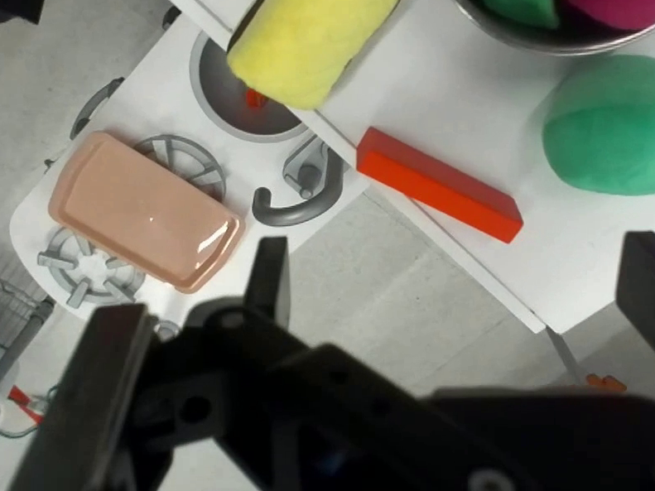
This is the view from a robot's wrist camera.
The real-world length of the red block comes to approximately 9.4 centimetres.
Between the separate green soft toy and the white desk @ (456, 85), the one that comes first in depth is the separate green soft toy.
